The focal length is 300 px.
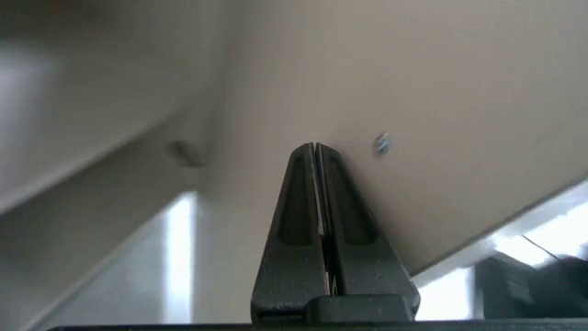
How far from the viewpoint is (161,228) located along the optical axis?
0.68 metres

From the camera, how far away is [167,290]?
64.8 centimetres

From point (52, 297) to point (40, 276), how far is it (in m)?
0.04

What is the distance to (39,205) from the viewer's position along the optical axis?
1.654 feet

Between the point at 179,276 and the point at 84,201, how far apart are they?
0.26 metres

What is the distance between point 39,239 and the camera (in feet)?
1.57

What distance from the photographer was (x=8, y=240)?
46.0 centimetres

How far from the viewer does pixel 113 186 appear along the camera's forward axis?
58.1cm

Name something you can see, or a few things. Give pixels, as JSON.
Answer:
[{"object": "pale panel", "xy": [442, 83]}, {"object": "small screw", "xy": [382, 142]}]

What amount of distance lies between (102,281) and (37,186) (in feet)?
1.27

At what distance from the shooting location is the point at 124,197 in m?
0.58

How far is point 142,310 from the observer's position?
23.79 inches

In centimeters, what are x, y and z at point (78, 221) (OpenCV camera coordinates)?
(-37.7, 9.0, 52.0)

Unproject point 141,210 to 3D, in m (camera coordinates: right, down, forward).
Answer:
(-0.299, 0.079, 0.584)

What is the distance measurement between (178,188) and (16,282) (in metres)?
0.29
